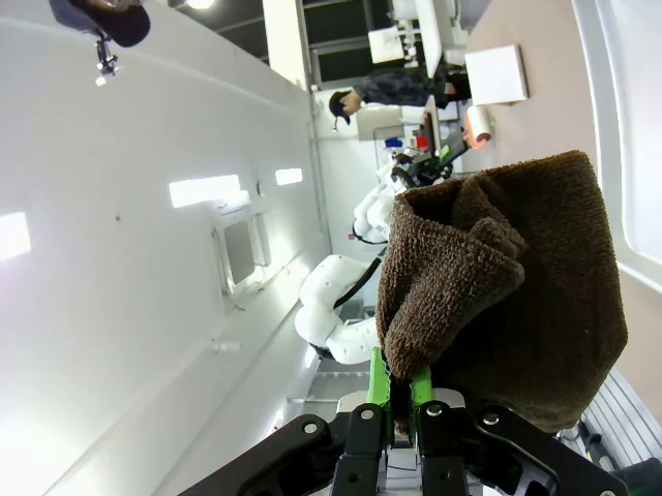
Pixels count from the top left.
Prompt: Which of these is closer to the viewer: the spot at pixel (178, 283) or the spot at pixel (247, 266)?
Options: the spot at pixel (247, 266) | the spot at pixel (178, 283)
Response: the spot at pixel (178, 283)

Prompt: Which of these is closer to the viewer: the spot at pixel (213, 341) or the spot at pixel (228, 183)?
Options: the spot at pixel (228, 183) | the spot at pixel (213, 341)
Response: the spot at pixel (213, 341)

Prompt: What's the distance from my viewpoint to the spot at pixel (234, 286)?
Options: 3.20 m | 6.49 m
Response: 3.20 m

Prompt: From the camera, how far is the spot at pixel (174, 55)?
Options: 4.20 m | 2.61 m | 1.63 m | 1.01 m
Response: 2.61 m

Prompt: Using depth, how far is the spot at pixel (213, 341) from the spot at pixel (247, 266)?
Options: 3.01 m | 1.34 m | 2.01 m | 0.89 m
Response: 0.89 m

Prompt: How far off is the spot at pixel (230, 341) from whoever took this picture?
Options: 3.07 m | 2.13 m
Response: 3.07 m

